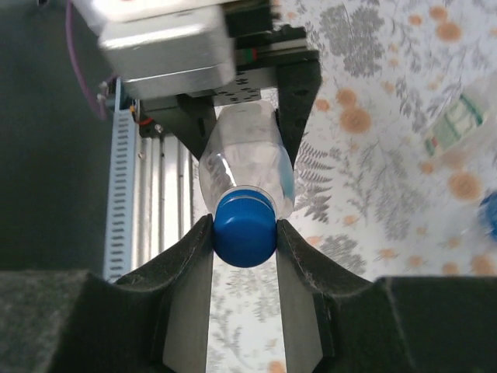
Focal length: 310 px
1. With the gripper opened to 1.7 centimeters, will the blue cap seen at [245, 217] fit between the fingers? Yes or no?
no
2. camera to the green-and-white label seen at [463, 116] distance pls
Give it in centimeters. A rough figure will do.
34 centimeters
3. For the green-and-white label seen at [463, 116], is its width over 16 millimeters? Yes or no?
yes
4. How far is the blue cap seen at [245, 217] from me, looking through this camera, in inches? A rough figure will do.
5 inches
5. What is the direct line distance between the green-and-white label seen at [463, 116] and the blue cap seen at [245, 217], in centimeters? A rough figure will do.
33 centimeters
